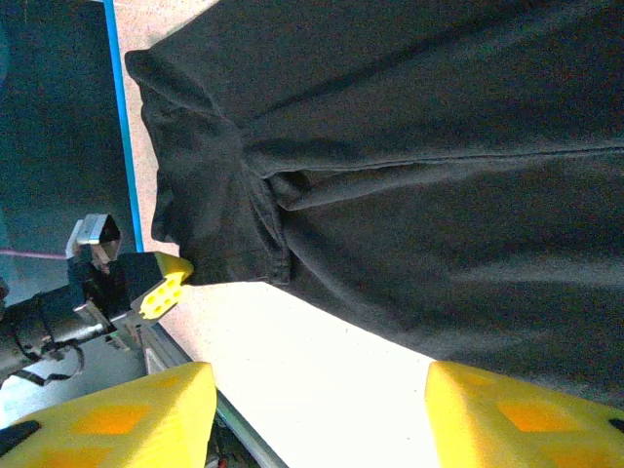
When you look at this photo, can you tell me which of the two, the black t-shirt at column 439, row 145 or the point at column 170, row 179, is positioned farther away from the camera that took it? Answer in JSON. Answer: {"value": "point at column 170, row 179"}
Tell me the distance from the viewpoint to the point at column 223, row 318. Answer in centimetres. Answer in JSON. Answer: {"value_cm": 42.3}
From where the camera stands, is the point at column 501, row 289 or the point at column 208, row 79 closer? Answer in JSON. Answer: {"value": "point at column 501, row 289"}
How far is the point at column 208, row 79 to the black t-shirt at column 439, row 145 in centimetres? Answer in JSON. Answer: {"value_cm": 23.1}
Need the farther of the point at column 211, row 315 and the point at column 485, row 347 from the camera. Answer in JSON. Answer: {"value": "point at column 211, row 315"}
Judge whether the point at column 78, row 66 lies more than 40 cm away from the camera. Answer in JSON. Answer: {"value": true}
